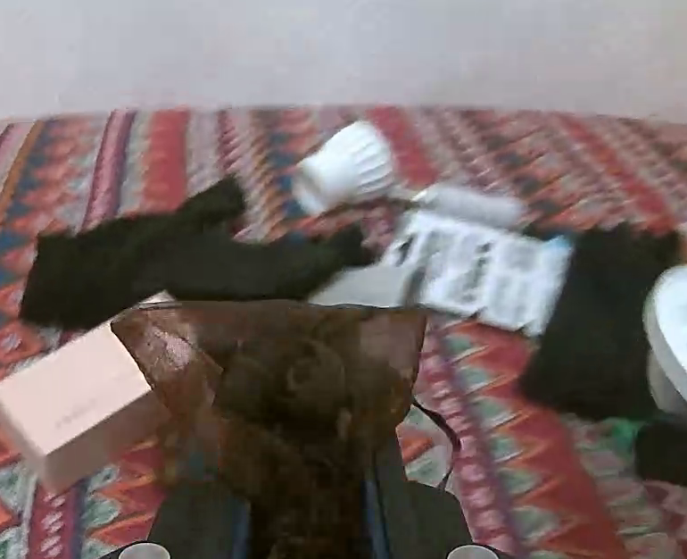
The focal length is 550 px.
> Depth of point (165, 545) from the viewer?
81 mm.
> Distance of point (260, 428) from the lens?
96 mm.
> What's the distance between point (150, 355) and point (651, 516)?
316 mm.
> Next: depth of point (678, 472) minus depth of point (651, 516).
-160 mm.
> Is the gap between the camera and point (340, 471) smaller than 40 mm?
Nope.
